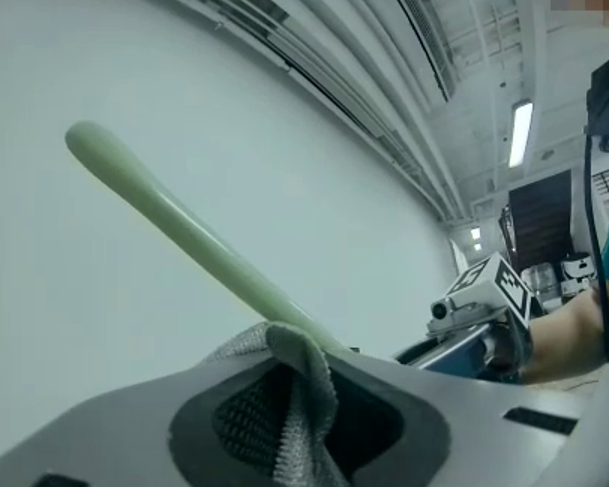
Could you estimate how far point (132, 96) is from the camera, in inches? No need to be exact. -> 19 in
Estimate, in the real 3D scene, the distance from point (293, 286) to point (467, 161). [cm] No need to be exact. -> 310 cm
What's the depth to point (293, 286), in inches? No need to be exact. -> 31 in
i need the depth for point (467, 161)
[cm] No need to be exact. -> 256 cm
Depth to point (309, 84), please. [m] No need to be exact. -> 1.18 m
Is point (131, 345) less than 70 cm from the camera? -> yes
